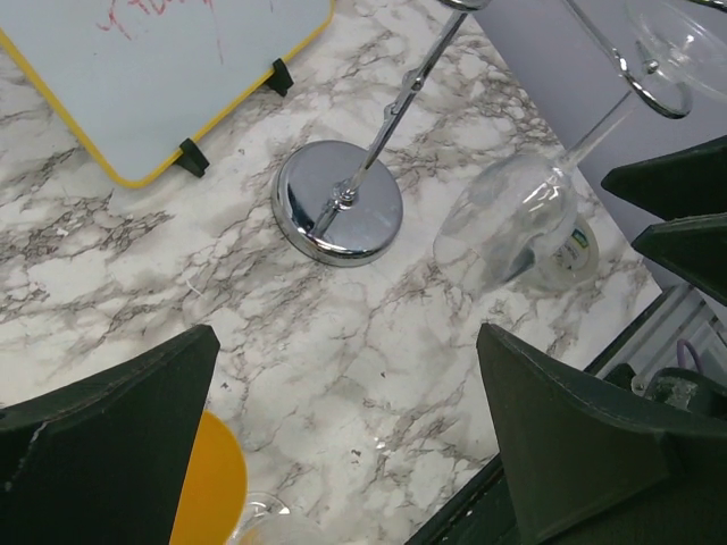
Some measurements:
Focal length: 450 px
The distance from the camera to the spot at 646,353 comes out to 598 mm.
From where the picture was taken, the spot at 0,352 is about 343 mm away.
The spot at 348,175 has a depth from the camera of 485 mm.
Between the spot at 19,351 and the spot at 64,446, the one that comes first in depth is the spot at 64,446.
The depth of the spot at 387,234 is 483 mm.
